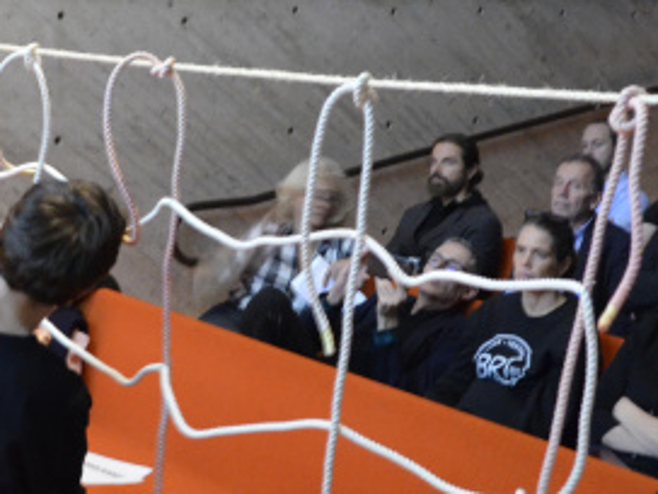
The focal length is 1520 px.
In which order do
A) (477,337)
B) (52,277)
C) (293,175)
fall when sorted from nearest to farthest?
(52,277) < (477,337) < (293,175)

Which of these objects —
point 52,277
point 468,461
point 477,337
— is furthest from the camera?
point 477,337

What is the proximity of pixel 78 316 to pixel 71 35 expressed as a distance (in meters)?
1.43

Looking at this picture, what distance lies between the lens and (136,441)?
173 inches

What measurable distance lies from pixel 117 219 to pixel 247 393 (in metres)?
1.86

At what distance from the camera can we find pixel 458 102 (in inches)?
284

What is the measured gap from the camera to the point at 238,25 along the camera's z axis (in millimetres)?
6077

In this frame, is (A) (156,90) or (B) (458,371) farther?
(A) (156,90)

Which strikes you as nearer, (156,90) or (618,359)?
(618,359)

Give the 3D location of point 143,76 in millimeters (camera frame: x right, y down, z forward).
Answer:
(-710, -654, 5773)

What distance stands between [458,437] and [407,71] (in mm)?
3556

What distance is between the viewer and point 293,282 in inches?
182

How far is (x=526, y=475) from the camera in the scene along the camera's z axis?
3.24 m

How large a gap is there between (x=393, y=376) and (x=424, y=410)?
33.6 inches

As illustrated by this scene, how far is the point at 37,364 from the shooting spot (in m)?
2.17

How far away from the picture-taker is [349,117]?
6611mm

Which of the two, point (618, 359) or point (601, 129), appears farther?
point (601, 129)

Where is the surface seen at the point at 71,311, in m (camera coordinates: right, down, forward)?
(-0.76, 0.19, 4.47)

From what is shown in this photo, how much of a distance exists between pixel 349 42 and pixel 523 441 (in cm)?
354

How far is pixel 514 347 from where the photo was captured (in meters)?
3.83

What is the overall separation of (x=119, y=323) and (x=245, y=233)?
62.3 inches

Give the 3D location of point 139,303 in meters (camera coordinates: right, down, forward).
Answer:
(-0.56, 0.16, 4.45)

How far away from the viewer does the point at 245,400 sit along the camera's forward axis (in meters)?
4.01
